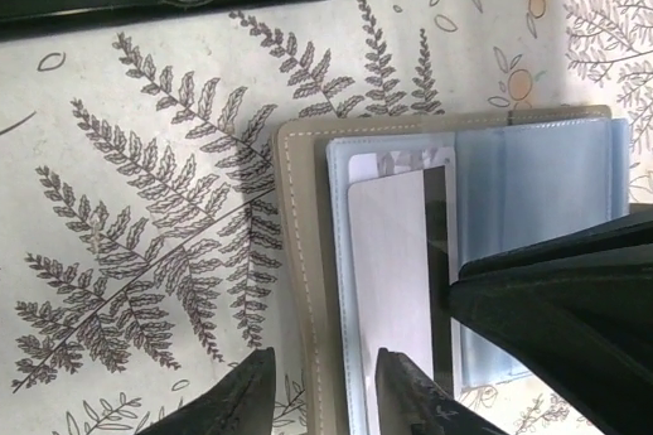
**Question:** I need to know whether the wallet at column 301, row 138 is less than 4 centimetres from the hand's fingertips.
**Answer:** nope

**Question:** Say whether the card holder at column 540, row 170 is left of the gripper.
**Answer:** nope

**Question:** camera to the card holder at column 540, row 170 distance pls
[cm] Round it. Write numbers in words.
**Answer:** nineteen centimetres

